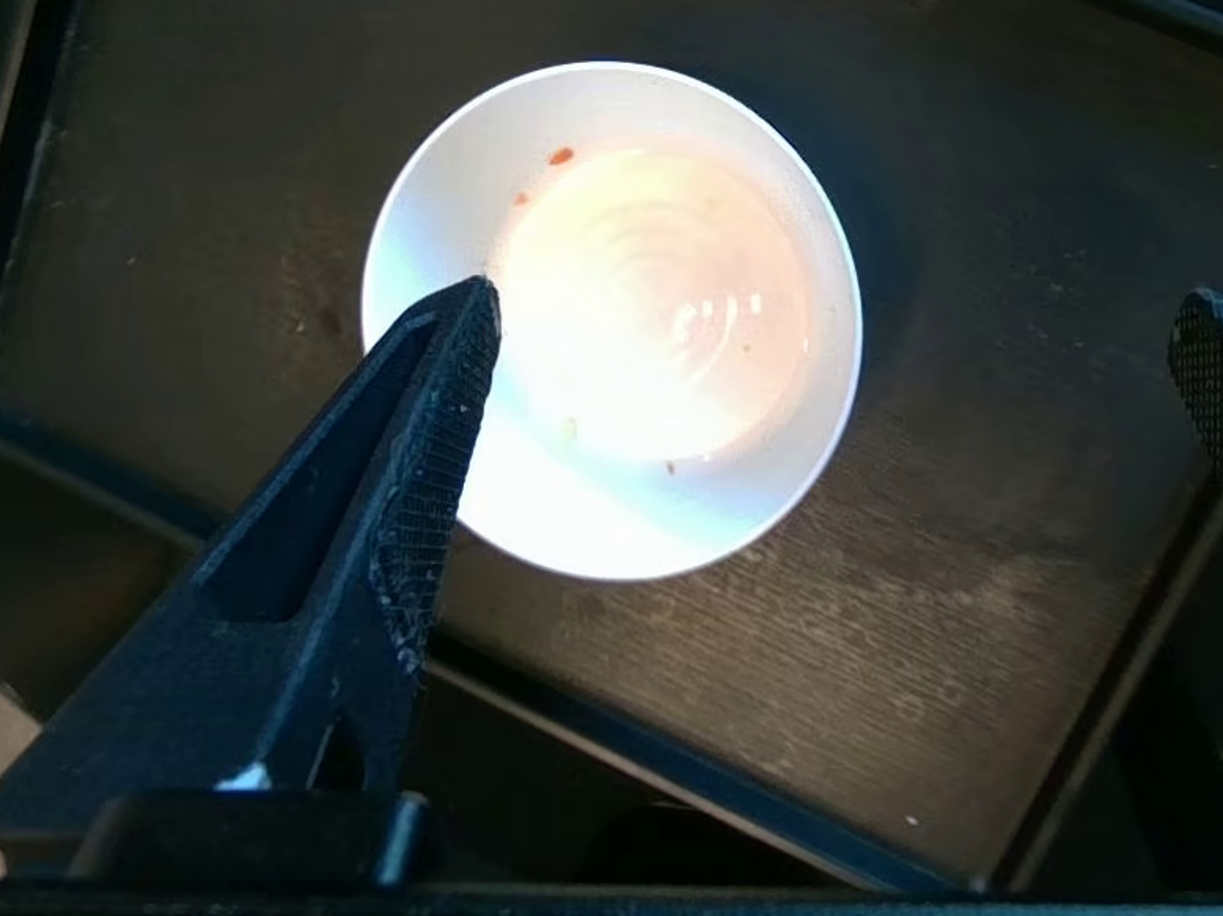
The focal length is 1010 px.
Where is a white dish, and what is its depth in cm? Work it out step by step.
Pixel: (602, 187)
Endpoints: (498, 85), (743, 546)
Span in the image = √((743 - 498)² + (546 - 85)²) = 522 px
Actual span ≈ 13.0 cm
Distance from the camera = focal length × actual span / span in the image = 1010 × 13.0 / 522 = 25.2 cm
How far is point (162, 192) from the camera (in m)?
0.311
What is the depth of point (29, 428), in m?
0.331
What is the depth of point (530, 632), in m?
0.307
